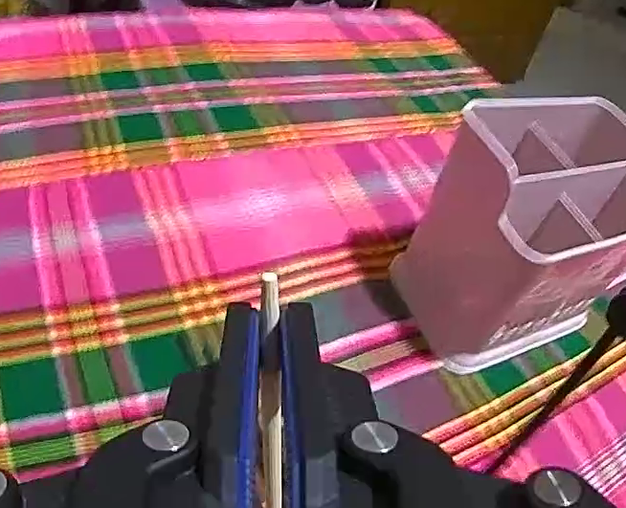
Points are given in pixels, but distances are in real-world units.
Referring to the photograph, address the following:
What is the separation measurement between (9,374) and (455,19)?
5.961 ft

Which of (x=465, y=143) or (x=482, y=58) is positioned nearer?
(x=465, y=143)

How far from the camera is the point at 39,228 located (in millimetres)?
357

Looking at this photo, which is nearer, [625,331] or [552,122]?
[625,331]

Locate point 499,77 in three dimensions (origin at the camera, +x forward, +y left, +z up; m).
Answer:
(2.146, -0.738, 0.671)

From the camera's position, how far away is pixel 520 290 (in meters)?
0.316

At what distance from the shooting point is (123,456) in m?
0.078

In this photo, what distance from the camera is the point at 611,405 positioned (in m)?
0.379

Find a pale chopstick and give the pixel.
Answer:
(274, 418)

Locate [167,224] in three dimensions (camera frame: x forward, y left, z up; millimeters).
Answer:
(389, 98, 19)

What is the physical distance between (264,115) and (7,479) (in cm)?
45.0

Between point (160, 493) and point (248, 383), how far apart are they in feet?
0.086

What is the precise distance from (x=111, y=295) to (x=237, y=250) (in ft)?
0.297

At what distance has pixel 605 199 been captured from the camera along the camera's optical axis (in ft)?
1.276

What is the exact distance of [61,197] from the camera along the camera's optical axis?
14.86 inches

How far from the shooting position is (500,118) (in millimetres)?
342

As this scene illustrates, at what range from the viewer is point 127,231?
1.230ft

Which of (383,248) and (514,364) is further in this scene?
(383,248)
